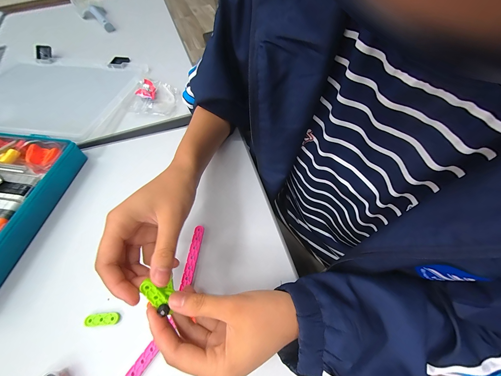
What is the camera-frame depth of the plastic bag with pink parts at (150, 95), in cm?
43.5
